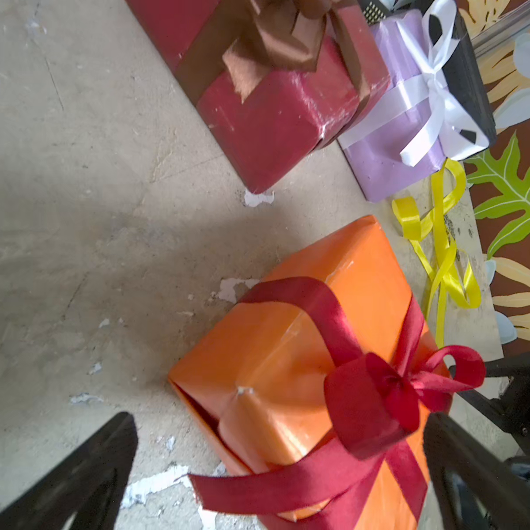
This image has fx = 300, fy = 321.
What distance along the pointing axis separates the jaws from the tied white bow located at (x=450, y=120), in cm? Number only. 25
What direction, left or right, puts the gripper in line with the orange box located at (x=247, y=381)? left
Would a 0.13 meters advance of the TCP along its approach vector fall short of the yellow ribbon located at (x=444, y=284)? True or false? True.
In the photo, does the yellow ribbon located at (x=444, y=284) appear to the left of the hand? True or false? False.
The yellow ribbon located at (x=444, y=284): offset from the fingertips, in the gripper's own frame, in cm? 23 to the right, 13 down, 31 forward
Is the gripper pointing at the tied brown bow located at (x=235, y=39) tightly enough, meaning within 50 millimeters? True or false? False.
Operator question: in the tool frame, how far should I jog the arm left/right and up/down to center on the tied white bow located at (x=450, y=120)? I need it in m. 0.16 to the right, 0.07 up
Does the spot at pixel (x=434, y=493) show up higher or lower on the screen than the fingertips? Lower.
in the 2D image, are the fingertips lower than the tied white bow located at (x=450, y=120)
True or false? True.
